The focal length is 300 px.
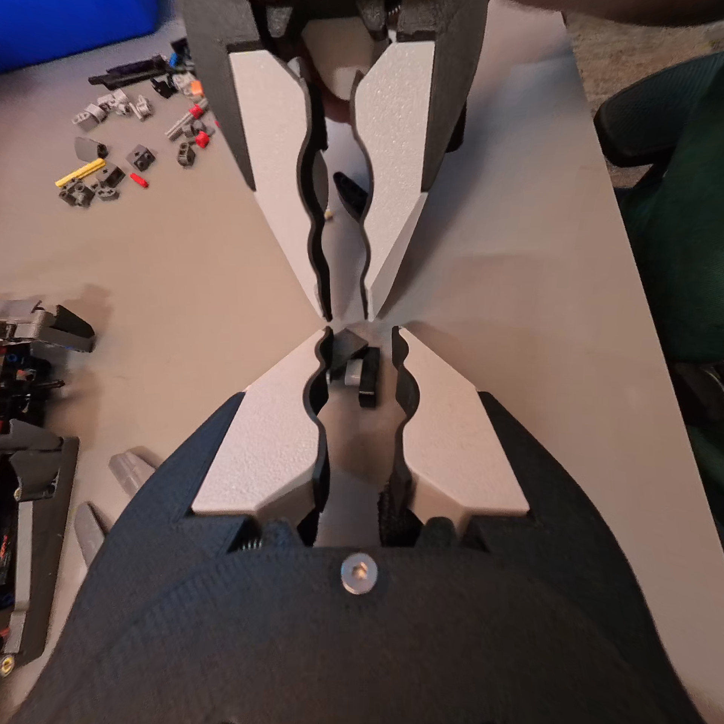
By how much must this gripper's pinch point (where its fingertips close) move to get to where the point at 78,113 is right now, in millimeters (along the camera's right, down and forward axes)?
(-243, -197, 108)

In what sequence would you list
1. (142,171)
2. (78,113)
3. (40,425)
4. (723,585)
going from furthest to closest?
(78,113) → (142,171) → (40,425) → (723,585)

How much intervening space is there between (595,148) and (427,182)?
158 millimetres

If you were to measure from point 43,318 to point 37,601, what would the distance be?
141 millimetres

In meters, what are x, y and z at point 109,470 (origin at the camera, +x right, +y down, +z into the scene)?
(-0.139, 0.060, 0.167)

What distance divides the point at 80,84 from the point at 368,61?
0.330m

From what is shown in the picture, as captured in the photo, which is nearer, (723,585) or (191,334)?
(723,585)

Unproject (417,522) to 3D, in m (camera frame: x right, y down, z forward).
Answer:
(0.026, 0.073, 0.139)

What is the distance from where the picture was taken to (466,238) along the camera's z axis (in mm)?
182

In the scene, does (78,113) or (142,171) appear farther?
(78,113)

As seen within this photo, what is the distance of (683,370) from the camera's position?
0.146 m

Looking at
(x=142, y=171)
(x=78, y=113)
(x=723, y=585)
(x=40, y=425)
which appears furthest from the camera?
(x=78, y=113)

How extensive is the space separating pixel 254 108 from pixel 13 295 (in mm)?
234

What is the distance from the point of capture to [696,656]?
4.65 inches

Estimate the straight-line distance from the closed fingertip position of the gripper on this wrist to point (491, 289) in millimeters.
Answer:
80

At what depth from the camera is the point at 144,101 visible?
0.798 feet

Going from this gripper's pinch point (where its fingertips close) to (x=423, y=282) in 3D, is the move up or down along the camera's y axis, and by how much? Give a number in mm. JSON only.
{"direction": "up", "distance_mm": 31}

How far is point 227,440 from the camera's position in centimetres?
7.7

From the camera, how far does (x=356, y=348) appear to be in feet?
0.525

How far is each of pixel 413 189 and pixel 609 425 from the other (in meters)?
0.141

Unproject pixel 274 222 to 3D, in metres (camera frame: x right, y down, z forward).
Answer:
(-0.037, -0.058, 0.127)

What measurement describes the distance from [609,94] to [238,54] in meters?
1.614

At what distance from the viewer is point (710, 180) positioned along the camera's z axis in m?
0.147

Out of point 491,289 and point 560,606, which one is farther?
point 491,289

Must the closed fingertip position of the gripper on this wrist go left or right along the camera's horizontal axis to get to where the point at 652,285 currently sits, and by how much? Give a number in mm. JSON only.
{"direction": "right", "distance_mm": 165}

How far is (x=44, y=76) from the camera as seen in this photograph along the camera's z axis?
0.922ft

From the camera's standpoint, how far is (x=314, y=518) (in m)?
0.147
